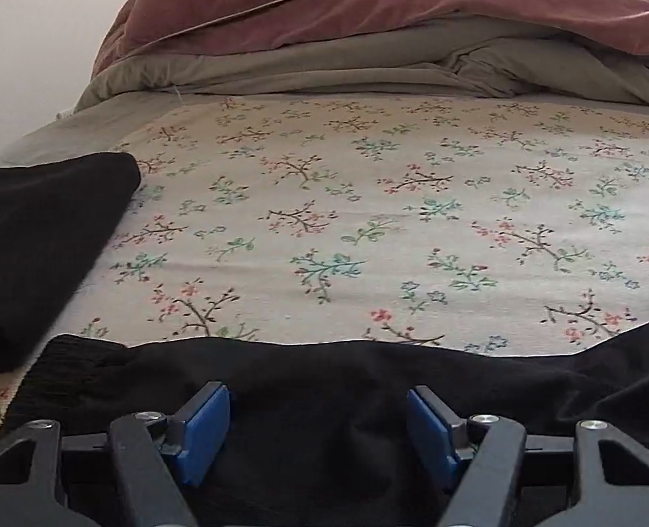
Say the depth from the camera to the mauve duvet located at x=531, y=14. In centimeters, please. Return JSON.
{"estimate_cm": 51.3}
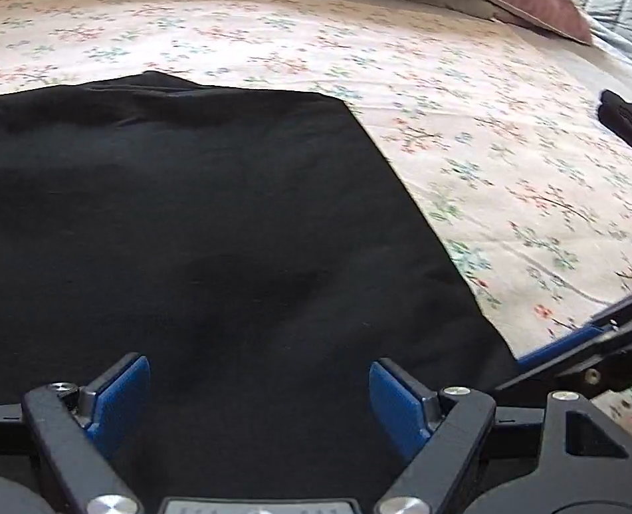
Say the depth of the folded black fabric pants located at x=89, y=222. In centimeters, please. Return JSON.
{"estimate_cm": 19.9}
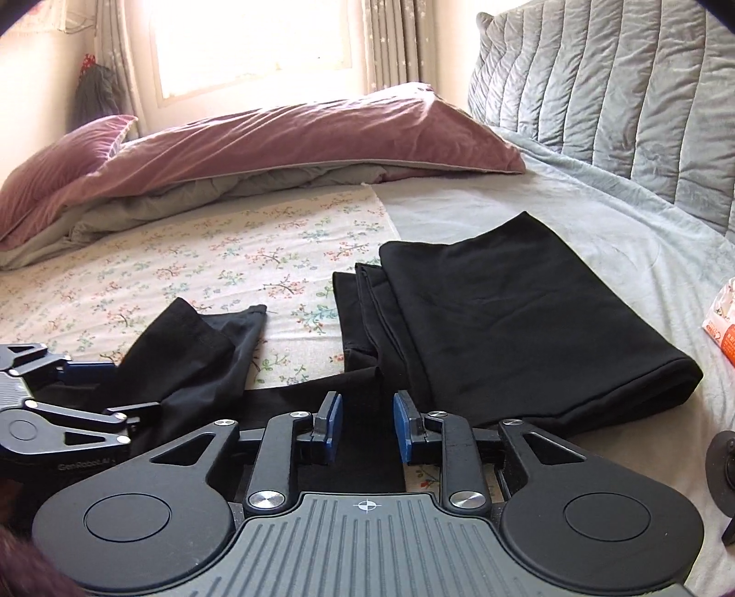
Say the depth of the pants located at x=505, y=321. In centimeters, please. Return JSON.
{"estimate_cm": 27.2}
